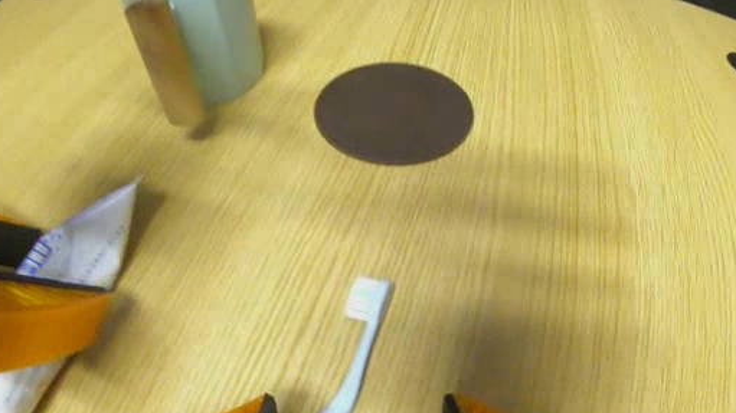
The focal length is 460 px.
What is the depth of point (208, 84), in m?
0.254
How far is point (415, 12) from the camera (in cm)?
32.5
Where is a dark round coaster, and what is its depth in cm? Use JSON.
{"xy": [396, 114], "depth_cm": 25.3}
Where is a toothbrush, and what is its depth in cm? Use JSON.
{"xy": [370, 291], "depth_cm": 18.8}
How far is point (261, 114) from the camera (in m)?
0.261
